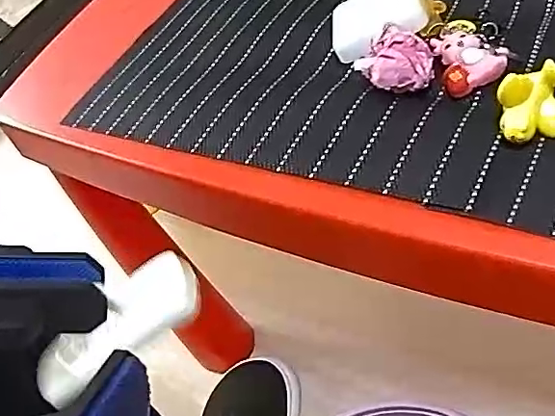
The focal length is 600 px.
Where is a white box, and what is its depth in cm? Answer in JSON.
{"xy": [378, 16], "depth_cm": 33.1}
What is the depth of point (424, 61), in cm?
30.0
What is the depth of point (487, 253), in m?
0.243
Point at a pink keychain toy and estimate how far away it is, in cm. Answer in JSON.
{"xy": [475, 56], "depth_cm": 29.8}
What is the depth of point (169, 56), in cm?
40.5
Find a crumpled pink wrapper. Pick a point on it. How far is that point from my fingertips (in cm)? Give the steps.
Where the fingertips would meet: at (369, 361), depth ≈ 12.9 cm
Crumpled pink wrapper: at (401, 61), depth ≈ 29.3 cm
Forward = object depth − fingertip depth = 29.3 − 12.9 = 16.4 cm
Right of the fingertips ≈ 1.7 cm
Down from the fingertips ≈ -10.5 cm
Total distance = √(forward² + right² + down²) = √(16.4² + 1.7² + (-10.5)²) = 19.5 cm
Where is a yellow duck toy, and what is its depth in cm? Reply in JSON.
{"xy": [533, 103], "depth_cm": 26.7}
